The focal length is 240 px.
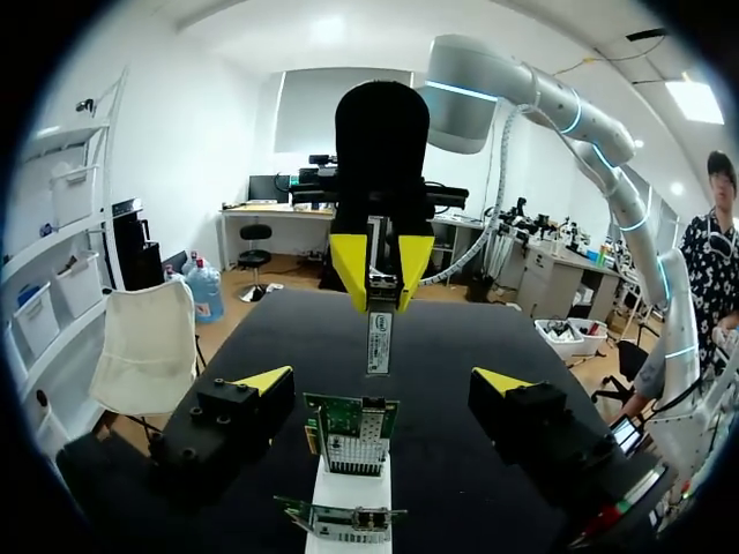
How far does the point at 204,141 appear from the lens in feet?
5.349

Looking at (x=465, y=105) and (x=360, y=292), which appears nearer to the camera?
(x=360, y=292)

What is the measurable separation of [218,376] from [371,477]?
27.2 centimetres

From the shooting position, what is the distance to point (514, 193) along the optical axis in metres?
2.549

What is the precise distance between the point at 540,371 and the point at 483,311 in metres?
0.239

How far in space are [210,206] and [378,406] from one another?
275.0 cm

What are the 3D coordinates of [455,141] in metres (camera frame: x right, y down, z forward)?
(0.096, -0.180, 0.263)

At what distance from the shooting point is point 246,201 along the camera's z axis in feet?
8.890

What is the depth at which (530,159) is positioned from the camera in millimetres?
2354

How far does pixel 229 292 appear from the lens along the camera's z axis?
2052mm

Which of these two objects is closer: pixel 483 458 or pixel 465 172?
pixel 483 458

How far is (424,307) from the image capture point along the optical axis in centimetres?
58.4

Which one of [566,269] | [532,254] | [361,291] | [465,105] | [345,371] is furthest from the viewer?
[532,254]

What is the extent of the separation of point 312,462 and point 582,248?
3.174m

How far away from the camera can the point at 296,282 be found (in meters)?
2.426

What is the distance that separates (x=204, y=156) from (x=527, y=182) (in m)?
3.678

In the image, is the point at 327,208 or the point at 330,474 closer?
the point at 330,474

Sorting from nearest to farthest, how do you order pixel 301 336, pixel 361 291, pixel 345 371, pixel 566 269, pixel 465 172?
pixel 361 291
pixel 345 371
pixel 301 336
pixel 566 269
pixel 465 172

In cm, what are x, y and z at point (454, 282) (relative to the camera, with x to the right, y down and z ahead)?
(85.1, -0.3, 272.4)

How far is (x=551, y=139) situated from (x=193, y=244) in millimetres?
4379

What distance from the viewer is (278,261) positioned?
9.432 ft

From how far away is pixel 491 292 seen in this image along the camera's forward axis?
2.464m

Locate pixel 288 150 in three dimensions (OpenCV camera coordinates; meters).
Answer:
(-1.163, -1.658, 2.573)
